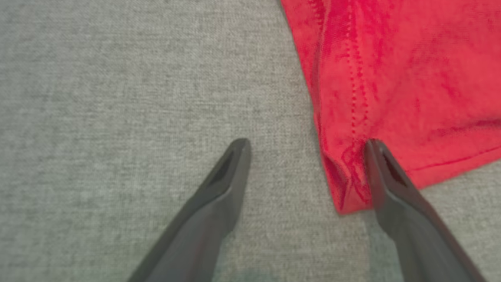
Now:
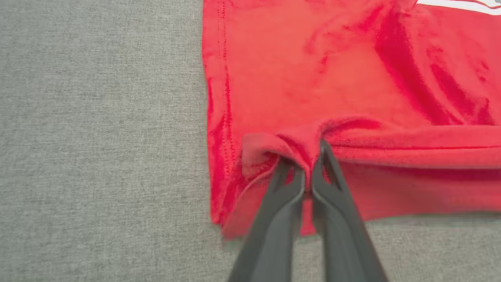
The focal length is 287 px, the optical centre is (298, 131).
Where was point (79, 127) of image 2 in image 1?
[109, 5]
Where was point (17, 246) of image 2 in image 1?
[6, 160]
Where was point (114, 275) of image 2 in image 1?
[147, 216]
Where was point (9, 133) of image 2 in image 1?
[15, 9]
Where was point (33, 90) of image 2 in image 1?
out of view
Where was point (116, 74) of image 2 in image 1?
out of view
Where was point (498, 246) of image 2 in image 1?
out of view
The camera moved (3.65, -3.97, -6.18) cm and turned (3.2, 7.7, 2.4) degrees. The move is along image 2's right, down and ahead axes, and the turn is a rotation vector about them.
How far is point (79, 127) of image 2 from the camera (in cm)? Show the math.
Match in image 1: (109, 5)
Lens distortion: too large to triangulate
Estimated depth ≈ 16.9 cm
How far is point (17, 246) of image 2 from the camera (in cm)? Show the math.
Match in image 1: (6, 160)
Lens distortion: too large to triangulate
Estimated depth ≈ 13.5 cm
